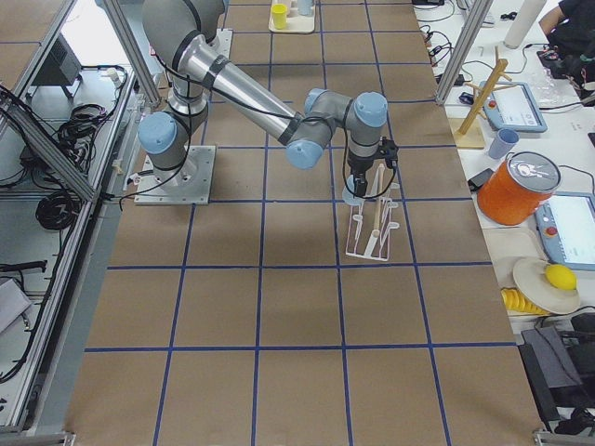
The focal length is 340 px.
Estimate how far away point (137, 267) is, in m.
1.061
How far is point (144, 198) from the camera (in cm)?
117.6
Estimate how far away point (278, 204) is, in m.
1.173
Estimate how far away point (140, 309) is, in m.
0.999
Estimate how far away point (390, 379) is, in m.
0.905
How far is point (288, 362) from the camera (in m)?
0.926
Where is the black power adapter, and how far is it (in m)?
(472, 184), 1.261 m
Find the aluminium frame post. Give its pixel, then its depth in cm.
(476, 18), 110.0 cm
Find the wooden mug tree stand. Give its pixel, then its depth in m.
(469, 126), 1.419 m
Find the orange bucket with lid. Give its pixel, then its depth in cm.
(511, 190), 107.8 cm
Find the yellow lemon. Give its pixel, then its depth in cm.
(563, 278), 103.4 cm
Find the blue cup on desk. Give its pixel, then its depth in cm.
(506, 138), 130.8 cm
